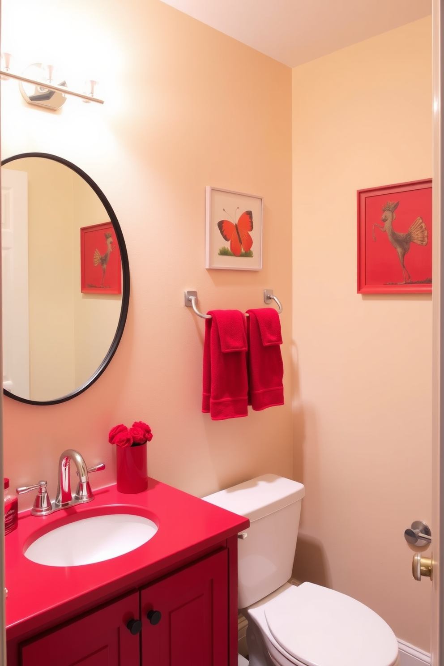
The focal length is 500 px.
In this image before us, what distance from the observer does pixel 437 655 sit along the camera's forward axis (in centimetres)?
68

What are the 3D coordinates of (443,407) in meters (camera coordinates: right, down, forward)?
(0.30, 0.10, 0.67)

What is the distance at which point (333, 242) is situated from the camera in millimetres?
2199

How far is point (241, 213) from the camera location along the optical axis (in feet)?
6.87

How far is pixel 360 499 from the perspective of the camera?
7.02 ft

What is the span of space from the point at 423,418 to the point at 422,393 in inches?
3.8

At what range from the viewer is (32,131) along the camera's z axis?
145 centimetres

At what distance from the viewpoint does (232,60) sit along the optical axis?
80.3 inches

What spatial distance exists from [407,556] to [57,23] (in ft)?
7.36

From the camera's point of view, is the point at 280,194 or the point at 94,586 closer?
the point at 94,586

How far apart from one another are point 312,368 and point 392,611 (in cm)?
104

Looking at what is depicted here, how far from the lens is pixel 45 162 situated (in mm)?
1482

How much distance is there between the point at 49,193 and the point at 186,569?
114cm

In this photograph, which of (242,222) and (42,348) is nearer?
(42,348)

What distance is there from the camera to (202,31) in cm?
192

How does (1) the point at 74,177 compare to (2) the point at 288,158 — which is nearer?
(1) the point at 74,177

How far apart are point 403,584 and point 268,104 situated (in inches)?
81.9

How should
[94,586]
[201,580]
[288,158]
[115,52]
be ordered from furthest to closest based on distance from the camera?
1. [288,158]
2. [115,52]
3. [201,580]
4. [94,586]

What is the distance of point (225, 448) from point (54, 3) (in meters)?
1.67

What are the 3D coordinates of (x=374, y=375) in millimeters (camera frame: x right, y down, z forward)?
(633, 177, 2072)

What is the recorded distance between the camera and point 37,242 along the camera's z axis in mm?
1481

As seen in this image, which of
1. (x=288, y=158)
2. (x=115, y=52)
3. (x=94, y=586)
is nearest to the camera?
(x=94, y=586)

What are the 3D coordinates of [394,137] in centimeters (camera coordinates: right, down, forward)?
(68, -77, 197)
